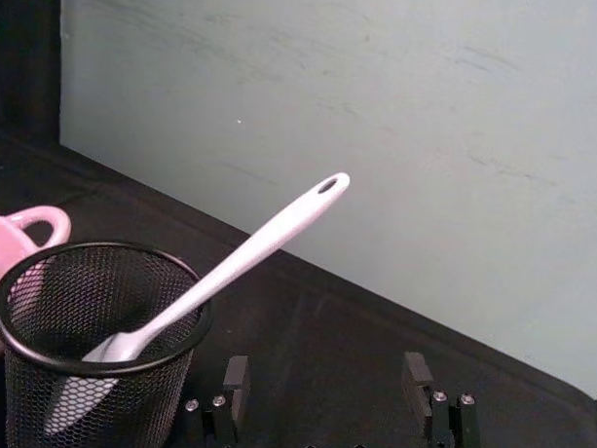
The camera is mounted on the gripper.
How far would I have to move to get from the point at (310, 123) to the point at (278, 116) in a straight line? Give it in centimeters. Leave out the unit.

6

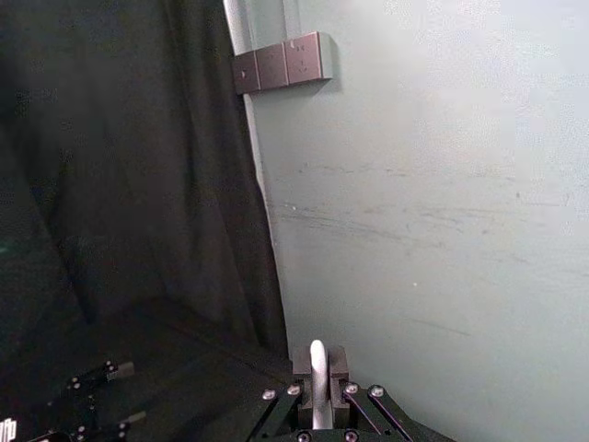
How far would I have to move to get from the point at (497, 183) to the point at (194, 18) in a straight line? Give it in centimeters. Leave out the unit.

72

